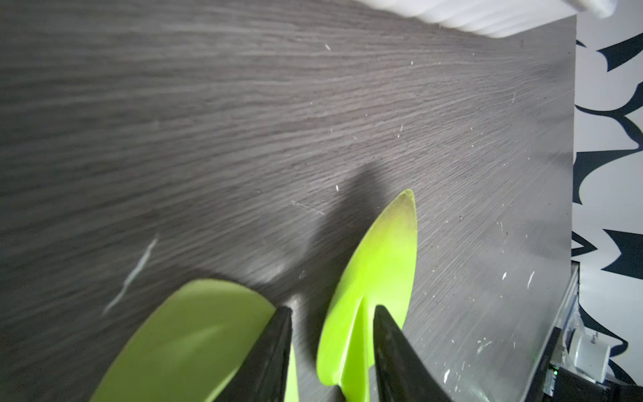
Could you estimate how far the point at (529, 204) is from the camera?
I'd say 12 inches.
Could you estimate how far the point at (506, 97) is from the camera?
I'd say 9 inches.
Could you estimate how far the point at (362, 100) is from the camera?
I'd say 5 inches.
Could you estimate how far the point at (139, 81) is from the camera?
I'd say 3 inches.
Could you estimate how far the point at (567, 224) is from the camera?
I'd say 18 inches.
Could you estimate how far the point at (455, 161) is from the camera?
I'd say 7 inches.
